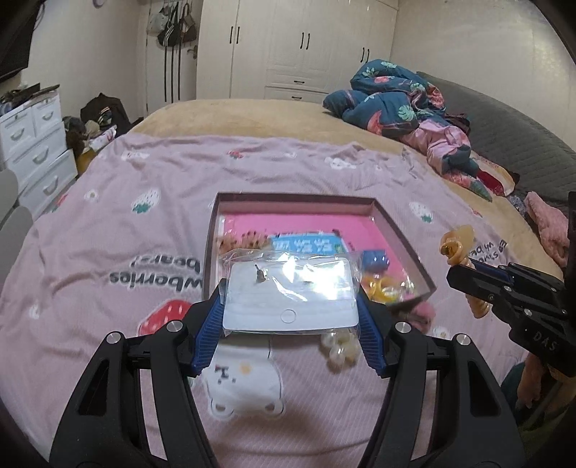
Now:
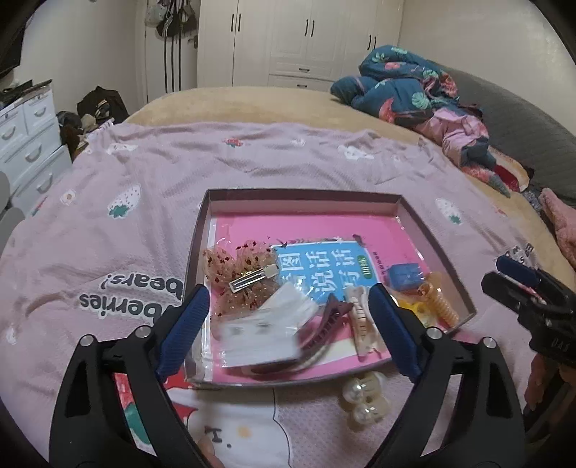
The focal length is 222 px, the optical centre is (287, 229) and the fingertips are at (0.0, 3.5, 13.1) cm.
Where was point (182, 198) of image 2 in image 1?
[195, 199]
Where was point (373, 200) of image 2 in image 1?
[351, 202]
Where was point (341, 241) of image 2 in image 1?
[322, 234]
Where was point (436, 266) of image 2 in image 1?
[403, 254]
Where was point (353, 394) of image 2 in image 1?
[328, 340]
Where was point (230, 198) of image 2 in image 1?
[235, 199]
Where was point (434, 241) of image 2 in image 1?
[401, 235]
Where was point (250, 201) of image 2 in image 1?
[251, 202]
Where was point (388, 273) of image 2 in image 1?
[360, 258]
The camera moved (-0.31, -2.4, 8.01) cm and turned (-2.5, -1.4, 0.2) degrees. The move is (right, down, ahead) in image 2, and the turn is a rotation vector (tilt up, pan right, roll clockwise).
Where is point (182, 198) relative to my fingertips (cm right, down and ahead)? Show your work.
Match in image 1: (195, 199)
Lens distortion: too large to triangulate
Estimated depth ~ 29.5 cm
Right of the camera ~ -15.3 cm
Down from the camera ~ -4.4 cm
From the fingertips = (right, down, depth) - fingertips = (-15.3, -4.4, 29.5) - (0.0, 3.5, 13.1) = (-15.3, -7.9, 16.4) cm
Would closing now pinch that exact spot? no
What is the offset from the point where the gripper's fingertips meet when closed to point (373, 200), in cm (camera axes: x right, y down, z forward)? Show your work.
Match in image 1: (351, 202)
Lens distortion: too large to triangulate
Estimated depth ~ 32.5 cm
Right of the camera ~ 13.4 cm
Down from the camera ~ -4.5 cm
From the fingertips = (right, down, depth) - fingertips = (13.4, -4.5, 32.5) - (0.0, 3.5, 13.1) = (13.4, -8.0, 19.4) cm
Would closing now pinch that exact spot? no
